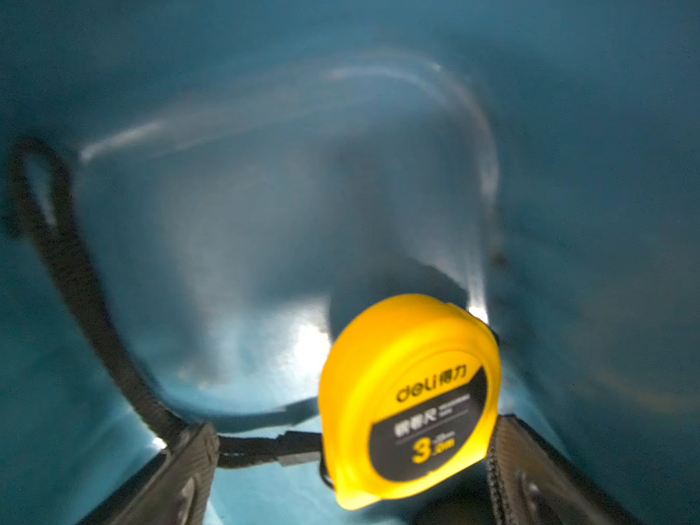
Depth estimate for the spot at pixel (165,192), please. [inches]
~3.4 in
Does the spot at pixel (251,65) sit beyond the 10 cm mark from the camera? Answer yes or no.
No
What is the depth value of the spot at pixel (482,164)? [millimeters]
~88 mm
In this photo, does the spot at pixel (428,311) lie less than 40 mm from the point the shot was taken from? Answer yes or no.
No
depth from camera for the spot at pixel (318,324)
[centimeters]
~10.2 cm
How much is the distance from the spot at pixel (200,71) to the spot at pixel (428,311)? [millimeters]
~85 mm
